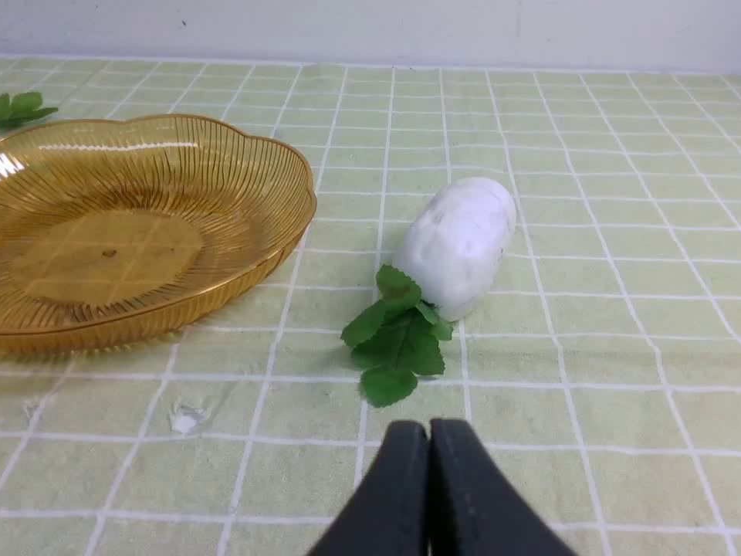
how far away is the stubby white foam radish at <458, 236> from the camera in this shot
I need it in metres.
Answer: Roughly 0.356 m from the viewpoint.
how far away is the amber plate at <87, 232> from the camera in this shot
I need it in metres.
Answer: Roughly 0.442 m from the viewpoint.
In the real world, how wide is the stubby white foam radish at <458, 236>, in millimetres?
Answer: 50 mm or so.
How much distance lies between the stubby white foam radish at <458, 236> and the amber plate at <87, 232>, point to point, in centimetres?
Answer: 24.2 cm or so.
